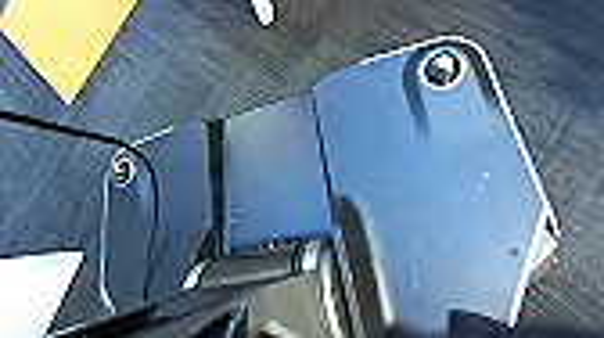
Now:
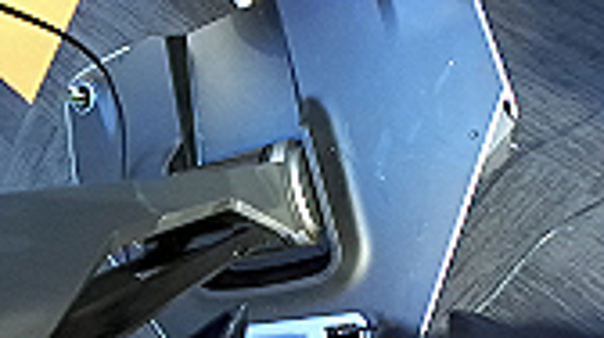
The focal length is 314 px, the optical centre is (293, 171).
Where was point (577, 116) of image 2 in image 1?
[577, 117]
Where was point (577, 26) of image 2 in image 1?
[570, 36]
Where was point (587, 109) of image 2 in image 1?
[587, 110]
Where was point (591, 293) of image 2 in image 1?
out of view
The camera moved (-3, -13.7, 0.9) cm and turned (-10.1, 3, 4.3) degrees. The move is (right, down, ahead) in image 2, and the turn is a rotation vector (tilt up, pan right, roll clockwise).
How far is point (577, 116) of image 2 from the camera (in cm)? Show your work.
Match in image 1: (577, 117)
Lens distortion: small
Corrected for the turn = (577, 117) rotated by (10.1, -3, -4.3) degrees = (555, 40)
Disparity in y = 40 - 116 = -76 px
Pixels from centre = 40 - 171 = -131 px
Depth = (focal length * move down - pixels from centre * move ahead) / disparity = (314 * (-13.7) - (-131) * 0.9) / (-76) = (-4301.8 - (-117.9)) / (-76) = -4183.9 / (-76) = 55.1 cm
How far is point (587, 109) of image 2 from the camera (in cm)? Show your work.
Match in image 1: (587, 110)
Lens distortion: small
Corrected for the turn = (587, 110) rotated by (10.1, -3, -4.3) degrees = (565, 32)
Disparity in y = 32 - 109 = -77 px
Pixels from centre = 32 - 171 = -139 px
Depth = (focal length * move down - pixels from centre * move ahead) / disparity = (314 * (-13.7) - (-139) * 0.9) / (-77) = (-4301.8 - (-125.1)) / (-77) = -4176.7 / (-77) = 54.2 cm
